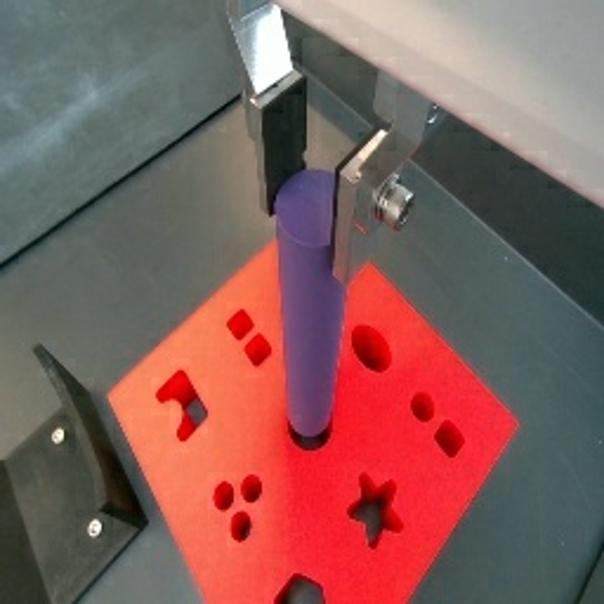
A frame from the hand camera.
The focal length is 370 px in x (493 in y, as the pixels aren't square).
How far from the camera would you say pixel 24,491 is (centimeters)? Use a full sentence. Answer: The camera sees pixel 24,491 at a depth of 30.9 cm.
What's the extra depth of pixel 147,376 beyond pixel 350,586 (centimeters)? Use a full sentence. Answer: Pixel 147,376 is more remote from the camera than pixel 350,586 by 6.3 cm.
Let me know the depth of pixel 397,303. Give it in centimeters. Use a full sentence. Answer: The scene depth at pixel 397,303 is 32.1 cm.
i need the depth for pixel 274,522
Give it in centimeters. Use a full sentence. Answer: The distance from the camera to pixel 274,522 is 25.4 cm.
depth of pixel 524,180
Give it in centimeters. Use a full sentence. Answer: In this image, the depth of pixel 524,180 is roughly 35.9 cm.
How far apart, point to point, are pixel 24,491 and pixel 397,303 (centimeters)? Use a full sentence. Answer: Between pixel 24,491 and pixel 397,303, the distance is 34.1 cm.
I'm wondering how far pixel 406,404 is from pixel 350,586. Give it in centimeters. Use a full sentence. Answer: A straight line from pixel 350,586 to pixel 406,404 would be 10.5 cm long.
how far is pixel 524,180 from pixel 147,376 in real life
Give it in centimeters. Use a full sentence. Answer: The estimated distance from pixel 524,180 to pixel 147,376 is 37.7 cm.
